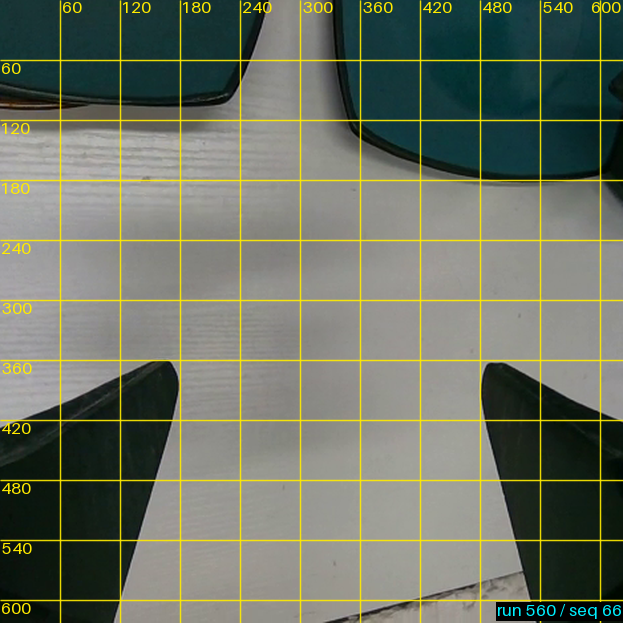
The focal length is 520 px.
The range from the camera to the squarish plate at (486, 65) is 10.4 inches.
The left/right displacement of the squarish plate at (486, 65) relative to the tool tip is 3.0 inches to the right.
